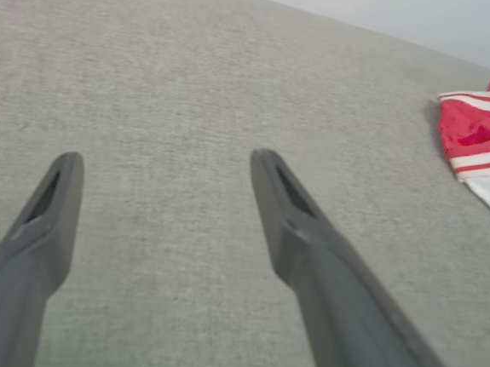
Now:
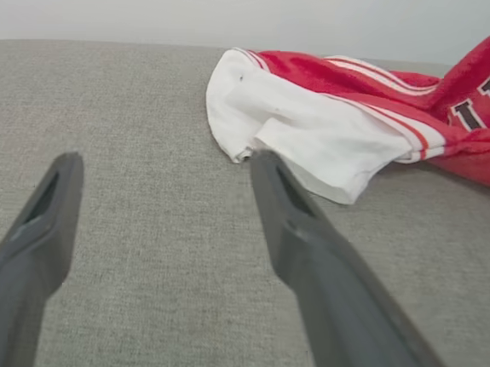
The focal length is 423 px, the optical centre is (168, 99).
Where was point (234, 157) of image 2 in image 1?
[174, 88]
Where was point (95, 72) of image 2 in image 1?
out of view
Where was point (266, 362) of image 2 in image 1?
[201, 288]
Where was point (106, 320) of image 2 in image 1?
hidden
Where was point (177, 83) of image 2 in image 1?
out of view
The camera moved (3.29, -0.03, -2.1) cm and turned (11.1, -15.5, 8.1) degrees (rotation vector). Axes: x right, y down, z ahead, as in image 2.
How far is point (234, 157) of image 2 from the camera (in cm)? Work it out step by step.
In image 1: (174, 88)
Lens distortion: small
Without the rotation = (174, 88) rotated by (-11.1, 15.5, -8.1) degrees = (297, 163)
Parallax in x = 297 - 234 = 63 px
Pixels from centre = 297 - 168 = 129 px
Depth = (focal length · move right - pixels from centre · move ahead) / parallax = (423 · 3.29 - 129 · (-2.1)) / 63 = (1391.67 - (-270.9)) / 63 = 1662.57 / 63 = 26.4 cm
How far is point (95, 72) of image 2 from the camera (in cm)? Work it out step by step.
In image 1: out of view, so can't triangulate
Estimated depth ≈ 38.3 cm
